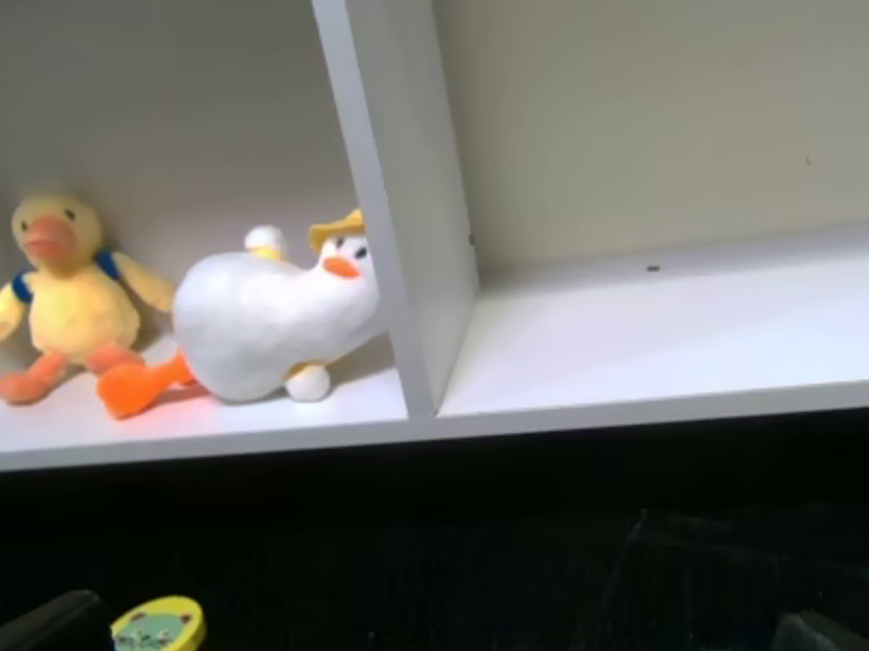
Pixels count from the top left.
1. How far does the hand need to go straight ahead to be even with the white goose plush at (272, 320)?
24.2 cm
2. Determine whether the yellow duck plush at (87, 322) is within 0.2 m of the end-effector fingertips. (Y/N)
N
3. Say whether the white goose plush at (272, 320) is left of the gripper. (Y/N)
Y
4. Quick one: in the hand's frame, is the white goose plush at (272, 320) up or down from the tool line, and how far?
down 5.6 cm
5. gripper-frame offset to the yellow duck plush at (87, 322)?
left 23.3 cm, down 9.5 cm and forward 33.2 cm
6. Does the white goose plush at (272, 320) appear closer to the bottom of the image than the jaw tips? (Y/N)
N
